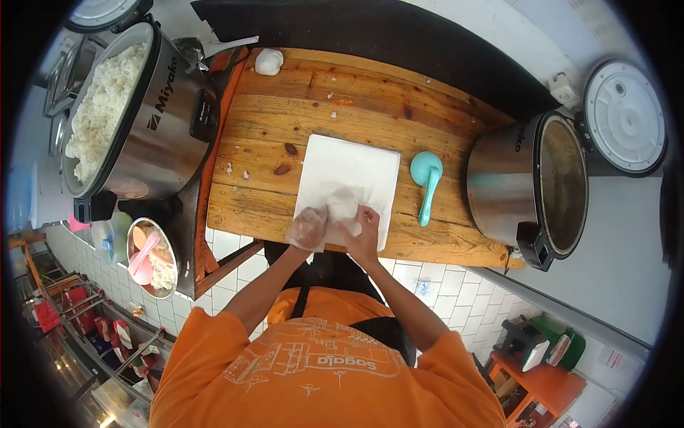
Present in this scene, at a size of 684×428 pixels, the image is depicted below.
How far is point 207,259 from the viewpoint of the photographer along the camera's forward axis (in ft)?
1.867

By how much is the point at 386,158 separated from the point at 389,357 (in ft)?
1.592

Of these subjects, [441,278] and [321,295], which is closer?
[321,295]

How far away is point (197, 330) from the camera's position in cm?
25.5

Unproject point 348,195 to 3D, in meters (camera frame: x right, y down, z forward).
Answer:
(0.011, -0.044, 0.521)

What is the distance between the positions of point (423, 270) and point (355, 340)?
1.206 meters

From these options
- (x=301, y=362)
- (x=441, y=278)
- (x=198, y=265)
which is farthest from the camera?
(x=441, y=278)

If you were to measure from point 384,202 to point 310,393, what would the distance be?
0.500 meters

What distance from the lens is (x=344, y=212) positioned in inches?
19.90

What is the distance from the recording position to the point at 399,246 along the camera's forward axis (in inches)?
24.14

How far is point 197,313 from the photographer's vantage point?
0.947ft

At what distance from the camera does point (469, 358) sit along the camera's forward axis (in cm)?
23.8

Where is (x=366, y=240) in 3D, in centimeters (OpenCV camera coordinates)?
(5.0, 5.7, 48.0)

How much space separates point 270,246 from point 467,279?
4.624ft

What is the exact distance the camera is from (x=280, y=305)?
1.685 ft

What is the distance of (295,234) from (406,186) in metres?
0.341

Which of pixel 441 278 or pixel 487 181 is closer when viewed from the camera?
pixel 487 181

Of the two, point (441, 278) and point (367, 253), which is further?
point (441, 278)

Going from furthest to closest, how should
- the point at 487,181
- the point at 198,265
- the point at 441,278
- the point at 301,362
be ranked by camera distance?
the point at 441,278 > the point at 198,265 > the point at 487,181 > the point at 301,362

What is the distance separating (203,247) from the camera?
1.787 ft

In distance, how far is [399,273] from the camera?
1.415m

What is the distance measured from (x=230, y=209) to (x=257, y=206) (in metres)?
0.084

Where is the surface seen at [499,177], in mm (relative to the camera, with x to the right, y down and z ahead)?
(364, -85, 415)
